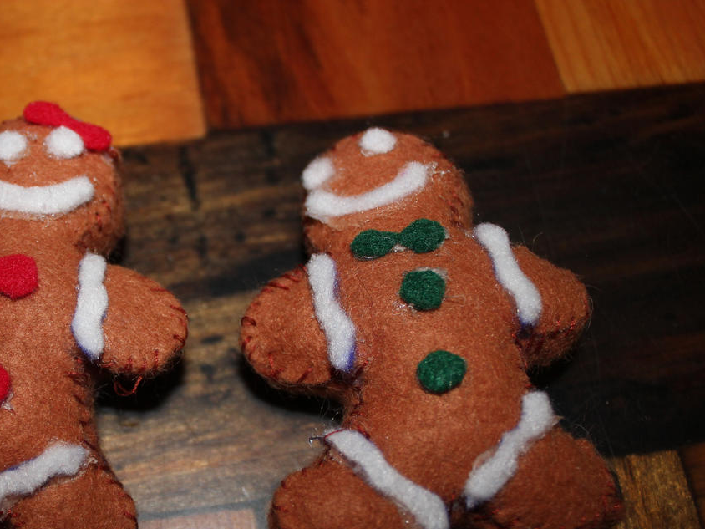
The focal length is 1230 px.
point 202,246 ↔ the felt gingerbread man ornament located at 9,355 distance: 2.8 inches
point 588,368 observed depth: 11.8 inches
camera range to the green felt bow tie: 10.7 inches
